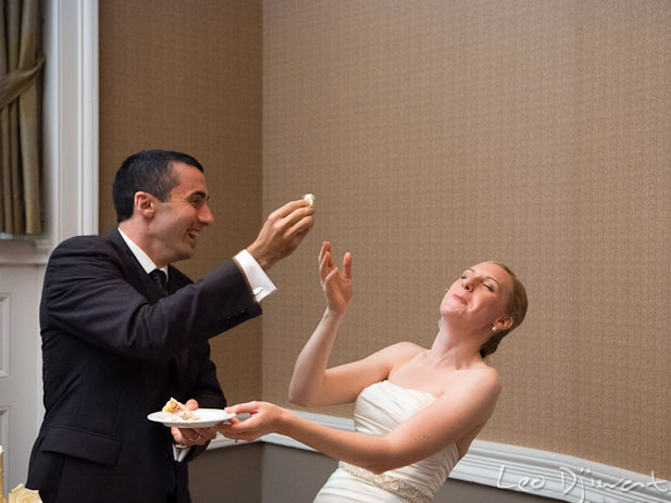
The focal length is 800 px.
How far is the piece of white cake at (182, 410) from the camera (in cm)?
177.2
